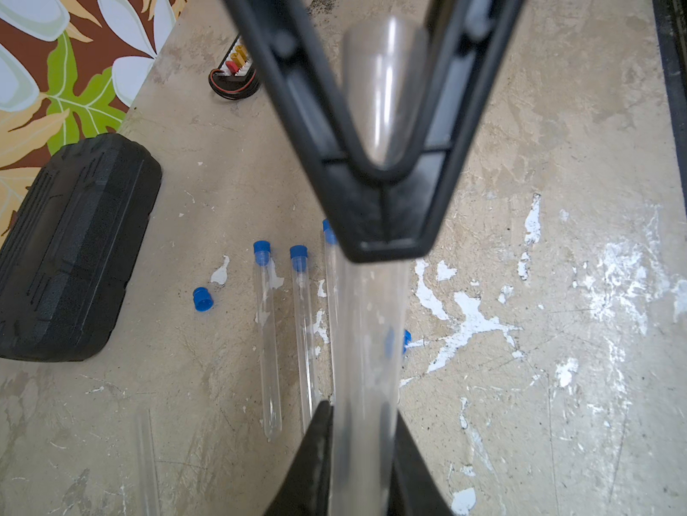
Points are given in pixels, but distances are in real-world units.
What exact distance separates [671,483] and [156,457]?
1.200 ft

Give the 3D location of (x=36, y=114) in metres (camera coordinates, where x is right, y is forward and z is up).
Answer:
(-0.437, 0.428, 0.191)

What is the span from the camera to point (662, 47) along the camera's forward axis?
0.24 m

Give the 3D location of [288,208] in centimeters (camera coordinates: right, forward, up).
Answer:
(-5.8, 31.0, 4.9)

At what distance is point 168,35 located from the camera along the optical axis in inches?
23.08

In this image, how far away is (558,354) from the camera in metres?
0.19

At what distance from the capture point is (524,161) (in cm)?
23.9

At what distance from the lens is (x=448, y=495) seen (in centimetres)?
18.3

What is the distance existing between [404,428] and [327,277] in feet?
0.62

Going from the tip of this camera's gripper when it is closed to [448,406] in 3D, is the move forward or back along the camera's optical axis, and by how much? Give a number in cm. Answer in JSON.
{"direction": "forward", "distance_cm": 10.4}

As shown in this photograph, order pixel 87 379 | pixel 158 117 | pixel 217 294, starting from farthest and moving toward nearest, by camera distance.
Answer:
pixel 158 117, pixel 87 379, pixel 217 294

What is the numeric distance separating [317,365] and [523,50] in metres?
0.34

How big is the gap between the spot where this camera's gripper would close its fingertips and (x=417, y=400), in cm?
13.1

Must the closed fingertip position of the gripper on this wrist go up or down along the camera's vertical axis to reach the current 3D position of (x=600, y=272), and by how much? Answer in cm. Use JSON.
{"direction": "up", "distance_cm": 4.0}

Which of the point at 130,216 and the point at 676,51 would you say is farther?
the point at 130,216

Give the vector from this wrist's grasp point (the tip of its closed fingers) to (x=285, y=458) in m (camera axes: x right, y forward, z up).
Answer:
(-0.048, 0.130, -0.094)

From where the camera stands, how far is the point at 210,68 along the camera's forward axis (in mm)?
467

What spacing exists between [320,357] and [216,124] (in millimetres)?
339

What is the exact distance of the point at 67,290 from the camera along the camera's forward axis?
295mm

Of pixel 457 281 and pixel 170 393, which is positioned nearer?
pixel 457 281

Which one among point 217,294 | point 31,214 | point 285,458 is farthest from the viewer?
point 31,214

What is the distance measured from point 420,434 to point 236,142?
366 millimetres

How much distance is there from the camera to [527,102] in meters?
0.26

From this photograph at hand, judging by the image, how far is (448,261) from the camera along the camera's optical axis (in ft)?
0.76

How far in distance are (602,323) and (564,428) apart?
6.9 cm

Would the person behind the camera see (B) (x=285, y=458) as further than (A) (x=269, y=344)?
No

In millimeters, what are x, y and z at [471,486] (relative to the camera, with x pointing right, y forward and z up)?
(81, 181, -135)
